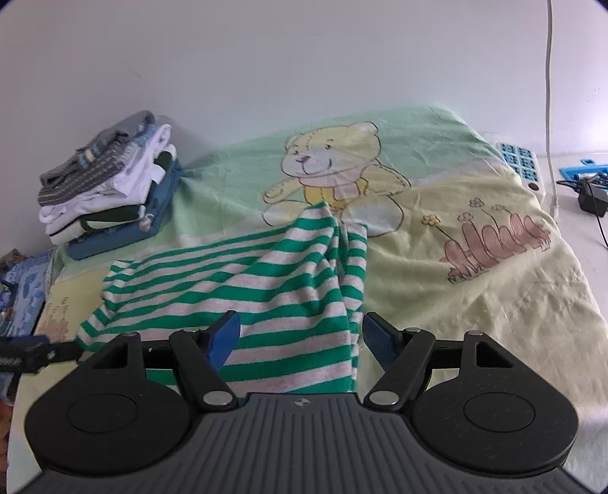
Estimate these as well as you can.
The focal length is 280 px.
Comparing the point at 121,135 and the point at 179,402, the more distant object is the point at 121,135.
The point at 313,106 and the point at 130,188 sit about 308mm from each other.
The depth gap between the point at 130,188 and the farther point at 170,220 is 65mm.
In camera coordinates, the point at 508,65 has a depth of 315mm.
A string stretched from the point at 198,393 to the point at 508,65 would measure 584mm.
